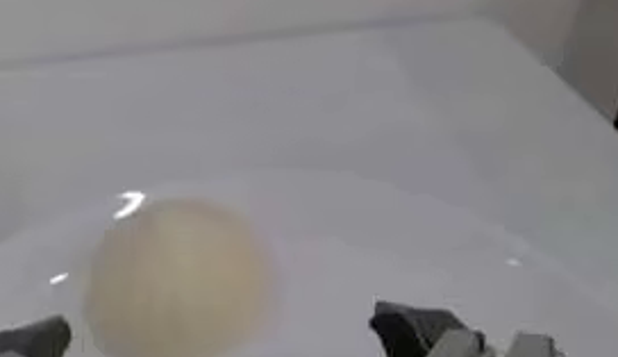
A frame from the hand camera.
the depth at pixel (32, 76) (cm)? approx. 55.8 cm
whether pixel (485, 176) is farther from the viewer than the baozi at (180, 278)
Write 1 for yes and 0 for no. 1
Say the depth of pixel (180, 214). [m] approx. 0.361 m
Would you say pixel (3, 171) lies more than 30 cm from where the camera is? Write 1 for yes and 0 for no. 1
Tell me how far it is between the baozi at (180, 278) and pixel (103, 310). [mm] approx. 38 mm
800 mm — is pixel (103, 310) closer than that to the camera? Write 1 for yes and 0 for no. 1
